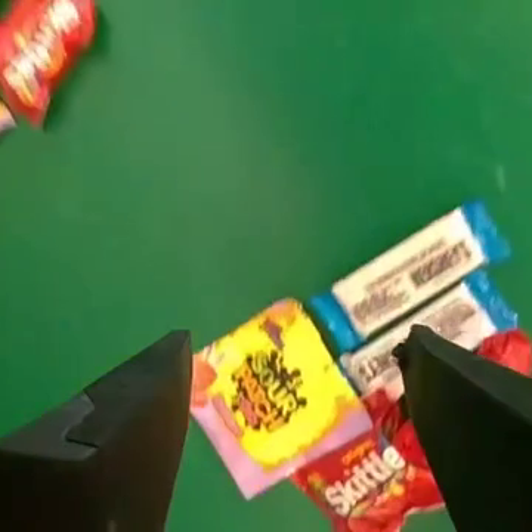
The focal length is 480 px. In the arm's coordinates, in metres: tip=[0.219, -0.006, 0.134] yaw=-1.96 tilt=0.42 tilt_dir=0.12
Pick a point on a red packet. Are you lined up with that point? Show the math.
Red packet: pixel (368, 481)
Going straight down, the gripper lands at: (337, 305)
Offset right in the picture ≈ 0.016 m
Offset up in the picture ≈ -0.087 m
Picture right, in the arm's axes = (cos(yaw), sin(yaw)) = (cos(-1.96), sin(-1.96)) = (-0.379, -0.925)
Picture up, in the arm's axes = (-sin(yaw), cos(yaw)) = (0.925, -0.379)
Move = offset right × picture right + offset up × picture up = 0.016 × (-0.379, -0.925) + (-0.087) × (0.925, -0.379) = (-0.087, 0.018) m
Goal = tip + move = (0.219, -0.006) + (-0.087, 0.018) = (0.132, 0.012) m
Length of the move = √((-0.087)² + 0.018²) = 0.089 m
Lined up (within 0.02 m)? 0.089 ≥ 0.02, so no
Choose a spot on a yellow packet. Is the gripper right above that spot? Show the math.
Yellow packet: pixel (271, 387)
Going straight down, the gripper lands at: (337, 305)
Offset right in the picture ≈ -0.033 m
Offset up in the picture ≈ -0.043 m
Picture right, in the arm's axes = (cos(yaw), sin(yaw)) = (cos(-1.96), sin(-1.96)) = (-0.379, -0.925)
Picture up, in the arm's axes = (-sin(yaw), cos(yaw)) = (0.925, -0.379)
Move = offset right × picture right + offset up × picture up = -0.033 × (-0.379, -0.925) + (-0.043) × (0.925, -0.379) = (-0.027, 0.047) m
Goal = tip + move = (0.219, -0.006) + (-0.027, 0.047) = (0.192, 0.041) m
Length of the move = √((-0.027)² + 0.047²) = 0.054 m
Lined up (within 0.02 m)? 0.054 ≥ 0.02, so no
